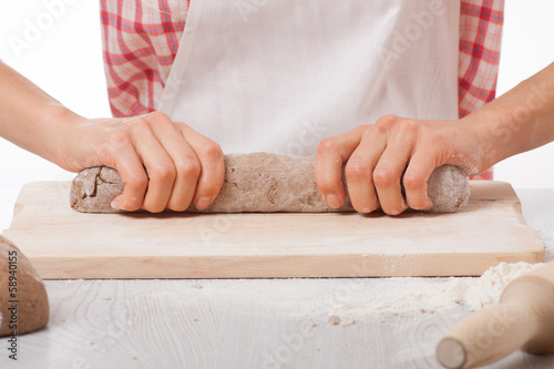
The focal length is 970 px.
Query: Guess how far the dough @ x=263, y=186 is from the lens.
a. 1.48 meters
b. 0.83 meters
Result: b.
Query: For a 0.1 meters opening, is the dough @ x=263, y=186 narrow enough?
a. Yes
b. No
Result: a.
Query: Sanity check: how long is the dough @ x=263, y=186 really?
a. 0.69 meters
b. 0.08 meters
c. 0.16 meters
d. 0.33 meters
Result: d.
